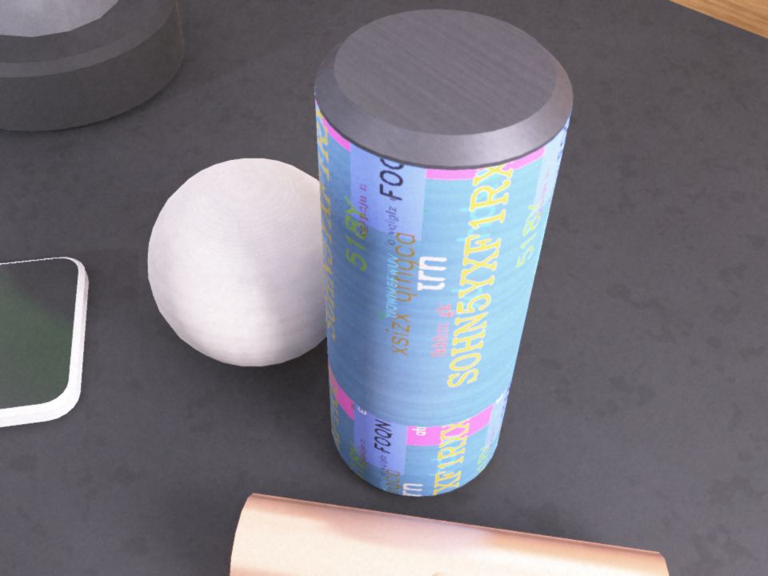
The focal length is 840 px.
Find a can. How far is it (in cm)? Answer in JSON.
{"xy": [431, 235], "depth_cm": 16.9}
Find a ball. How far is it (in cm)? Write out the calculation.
Location: (242, 262)
Endpoints: (230, 161), (240, 366)
Size in pixels = sqrt((240 - 230)^2 + (366 - 161)^2) = 205 px
Actual size: about 6.3 cm
Depth = focal length * actual size / size in pixels = 840 * 6.3 / 205 = 25.8 cm
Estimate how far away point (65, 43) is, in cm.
35.2
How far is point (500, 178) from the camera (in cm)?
16.0
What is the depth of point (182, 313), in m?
0.248
